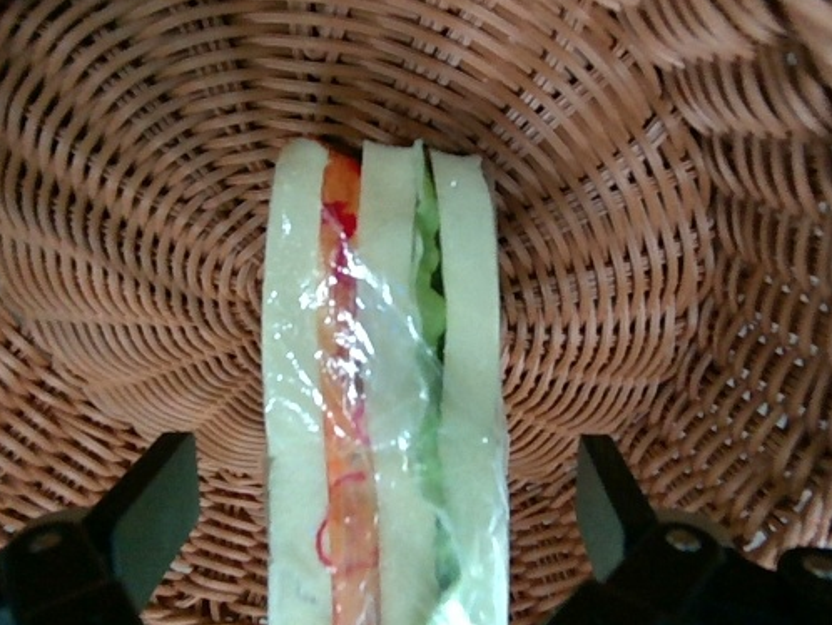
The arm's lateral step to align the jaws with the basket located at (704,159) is 3.0in to the right.
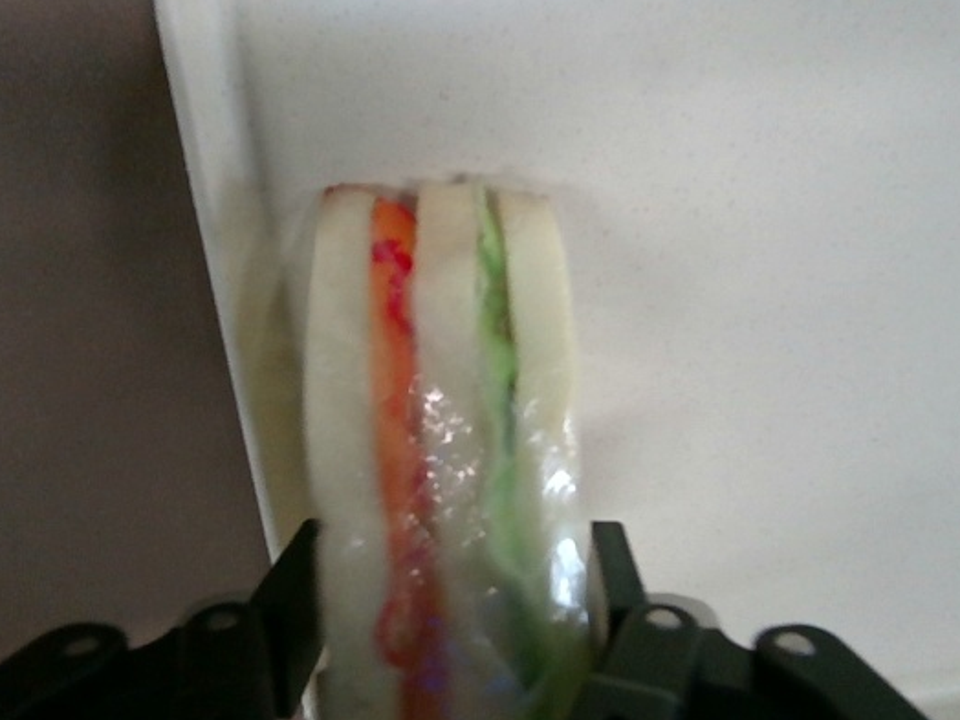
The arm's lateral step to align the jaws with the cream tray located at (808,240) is 3.2in to the right.
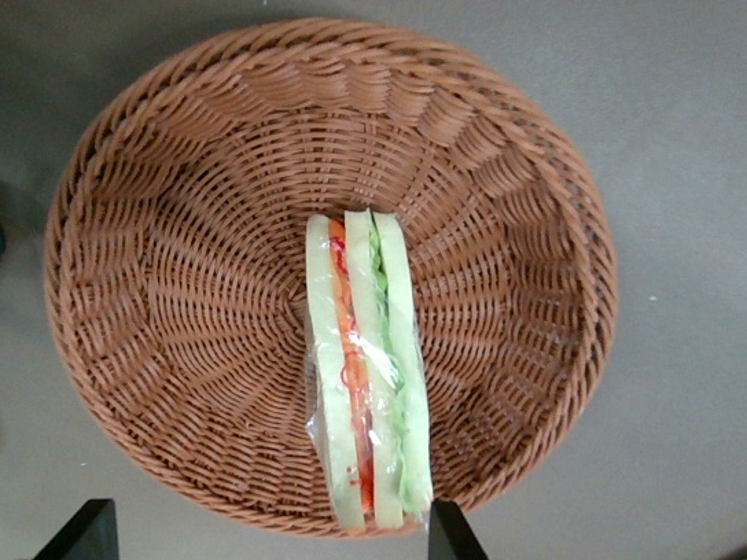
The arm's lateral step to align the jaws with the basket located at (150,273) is 3.4in to the left.
